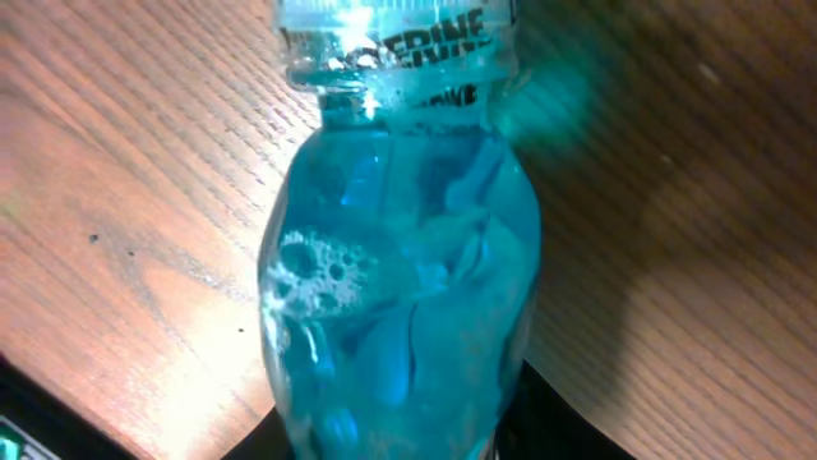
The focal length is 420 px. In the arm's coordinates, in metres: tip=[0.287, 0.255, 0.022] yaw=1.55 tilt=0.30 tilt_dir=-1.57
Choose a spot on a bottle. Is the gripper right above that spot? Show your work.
Bottle: pixel (397, 281)
Where the gripper would land: (437, 300)
Error right in the image ≈ 0.003 m
Error up in the image ≈ 0.036 m
Image right, in the arm's axes = (cos(yaw), sin(yaw)) = (cos(1.55), sin(1.55)) = (0.021, 1.000)
Image up, in the arm's axes = (-sin(yaw), cos(yaw)) = (-1.000, 0.021)
Move = error right * image right + error up * image up = 0.003 * (0.021, 1.000) + 0.036 * (-1.000, 0.021) = (-0.036, 0.004) m
Goal = tip + move = (0.287, 0.255) + (-0.036, 0.004) = (0.251, 0.259) m
Distance to move = sqrt((-0.036)^2 + 0.004^2) = 0.036 m
Lined up (within 0.02 m)? 0.036 >= 0.02, so no
